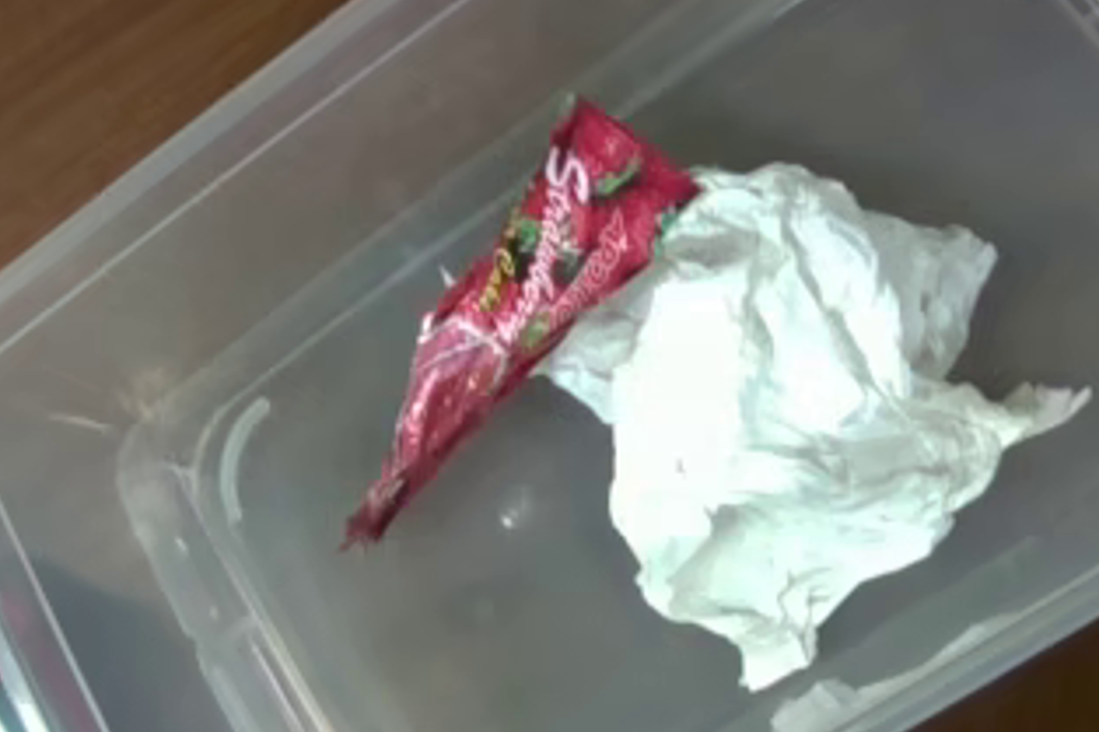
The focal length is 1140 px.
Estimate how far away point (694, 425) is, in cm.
28.1
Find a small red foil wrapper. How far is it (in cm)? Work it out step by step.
Pixel: (575, 243)
Edge pixels: (364, 540), (641, 140)
Span in the image = √((641 - 364)² + (540 - 140)²) = 487 px
True span ≈ 13.3 cm
Distance from the camera = focal length · true span / span in the image = 1140 · 13.3 / 487 = 31.1 cm
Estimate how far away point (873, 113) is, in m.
0.32
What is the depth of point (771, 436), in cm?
28.2
